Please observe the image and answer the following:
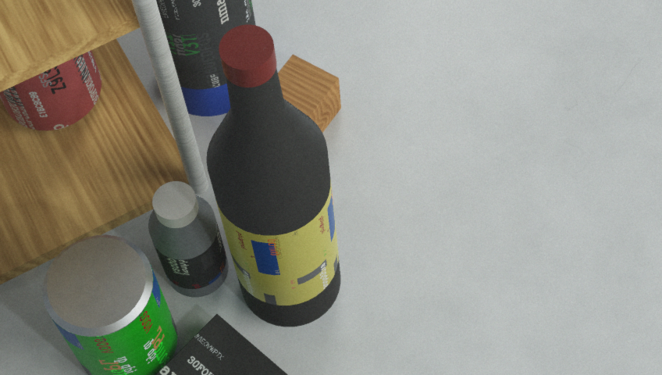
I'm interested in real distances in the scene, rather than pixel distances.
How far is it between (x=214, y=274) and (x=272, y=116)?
234 millimetres

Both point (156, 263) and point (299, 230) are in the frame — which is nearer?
point (299, 230)

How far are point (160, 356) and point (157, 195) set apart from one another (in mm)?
118

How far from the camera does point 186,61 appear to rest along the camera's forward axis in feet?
3.046

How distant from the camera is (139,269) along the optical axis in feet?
2.655

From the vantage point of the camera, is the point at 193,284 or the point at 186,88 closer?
the point at 193,284

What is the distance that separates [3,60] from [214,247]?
20.8 centimetres

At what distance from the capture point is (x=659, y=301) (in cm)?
89.7

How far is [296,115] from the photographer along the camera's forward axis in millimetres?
727

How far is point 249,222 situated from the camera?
0.760m

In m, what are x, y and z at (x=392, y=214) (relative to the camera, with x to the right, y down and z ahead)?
(0.048, 0.021, 0.944)

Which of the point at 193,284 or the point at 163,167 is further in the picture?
the point at 163,167

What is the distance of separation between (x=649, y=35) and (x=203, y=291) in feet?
1.404

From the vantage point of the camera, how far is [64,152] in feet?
3.187

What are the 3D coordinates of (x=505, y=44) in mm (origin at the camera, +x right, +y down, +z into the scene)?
(146, -120, 1017)

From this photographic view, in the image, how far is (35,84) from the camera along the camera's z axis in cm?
91.9

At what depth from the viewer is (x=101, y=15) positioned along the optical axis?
0.766 meters
